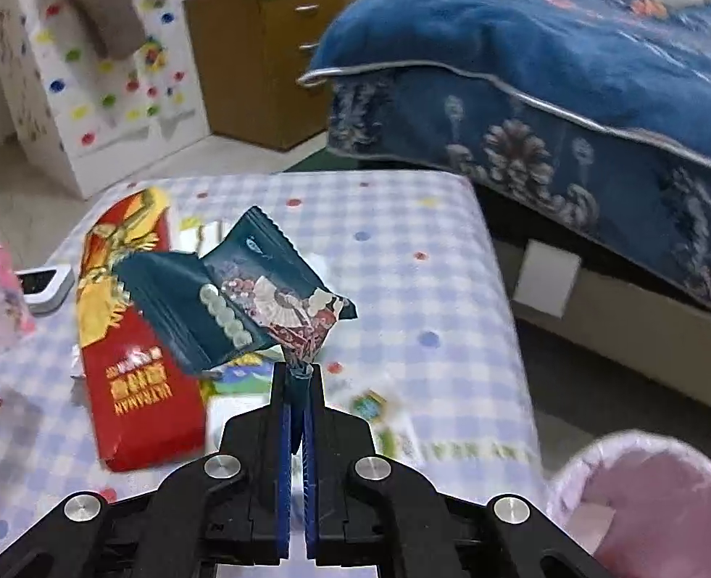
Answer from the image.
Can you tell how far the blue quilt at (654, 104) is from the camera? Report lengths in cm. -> Approximately 38.9 cm
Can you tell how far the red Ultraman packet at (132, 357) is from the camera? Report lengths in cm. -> Approximately 25.8 cm
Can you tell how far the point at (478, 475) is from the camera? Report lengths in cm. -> Approximately 24.0 cm
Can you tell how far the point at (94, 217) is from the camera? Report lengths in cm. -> Approximately 47.6 cm
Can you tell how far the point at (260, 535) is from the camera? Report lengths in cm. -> Approximately 6.5 cm
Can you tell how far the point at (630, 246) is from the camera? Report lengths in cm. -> Approximately 49.9 cm
